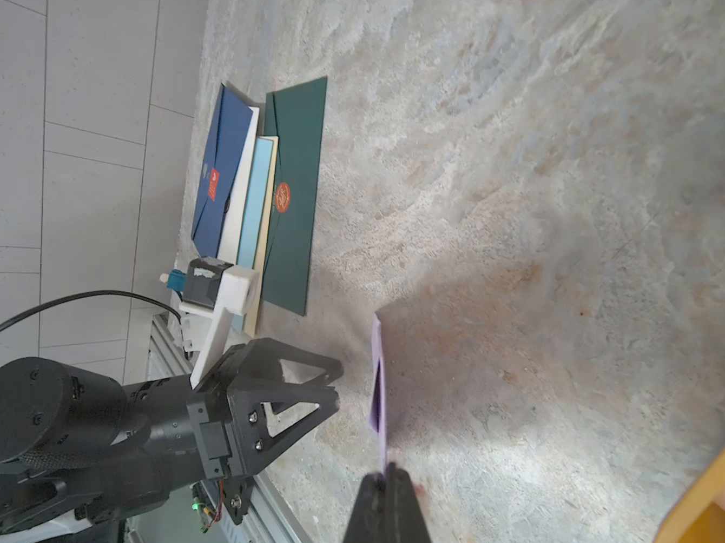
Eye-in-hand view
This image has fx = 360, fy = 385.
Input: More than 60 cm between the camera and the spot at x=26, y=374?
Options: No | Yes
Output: No
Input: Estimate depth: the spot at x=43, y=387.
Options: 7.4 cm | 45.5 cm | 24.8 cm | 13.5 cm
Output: 24.8 cm
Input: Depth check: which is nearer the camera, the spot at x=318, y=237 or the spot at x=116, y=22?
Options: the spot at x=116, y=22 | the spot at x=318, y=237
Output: the spot at x=318, y=237
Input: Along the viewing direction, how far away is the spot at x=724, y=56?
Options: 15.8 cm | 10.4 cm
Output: 15.8 cm
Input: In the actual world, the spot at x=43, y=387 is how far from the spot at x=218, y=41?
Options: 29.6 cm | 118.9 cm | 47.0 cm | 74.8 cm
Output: 47.0 cm
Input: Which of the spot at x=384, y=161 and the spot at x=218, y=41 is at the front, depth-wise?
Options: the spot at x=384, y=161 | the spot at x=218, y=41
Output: the spot at x=384, y=161
